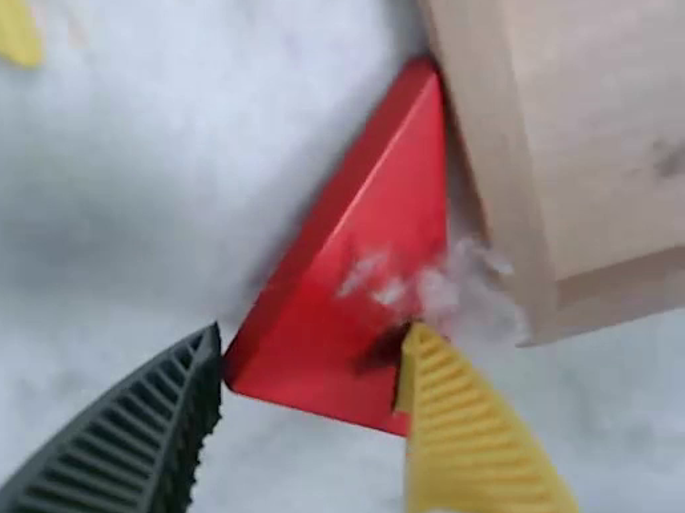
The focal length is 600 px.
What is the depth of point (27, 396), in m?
0.149
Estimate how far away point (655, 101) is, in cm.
10.9
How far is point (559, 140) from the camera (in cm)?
11.3
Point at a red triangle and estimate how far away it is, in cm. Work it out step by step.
Location: (305, 350)
Edge pixels: (312, 411), (375, 111)
Span in pixels = √((375 − 312)² + (411 − 111)²) = 307 px
Real span ≈ 6.2 cm
Distance from the camera = focal length × real span ÷ span in pixels = 600 × 6.2 ÷ 307 = 12.1 cm
